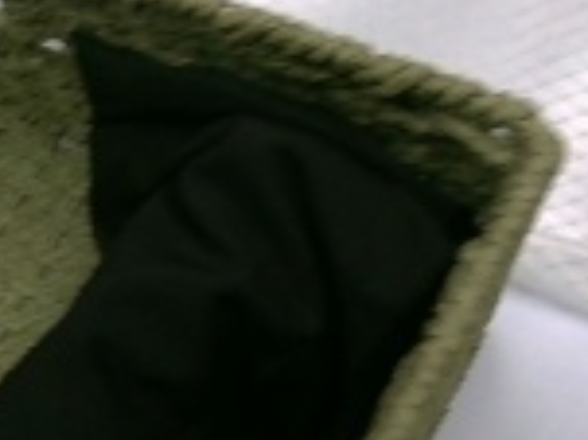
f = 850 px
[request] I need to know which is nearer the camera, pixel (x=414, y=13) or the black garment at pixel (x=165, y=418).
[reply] black garment at pixel (x=165, y=418)
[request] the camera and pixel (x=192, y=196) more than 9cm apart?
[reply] yes
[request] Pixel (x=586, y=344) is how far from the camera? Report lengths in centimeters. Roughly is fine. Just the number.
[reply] 27
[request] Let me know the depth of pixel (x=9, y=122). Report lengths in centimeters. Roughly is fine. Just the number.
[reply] 31
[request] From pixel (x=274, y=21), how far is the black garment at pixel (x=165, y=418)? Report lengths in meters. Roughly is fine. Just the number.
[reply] 0.08
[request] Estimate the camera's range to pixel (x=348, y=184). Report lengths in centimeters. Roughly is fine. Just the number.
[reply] 18
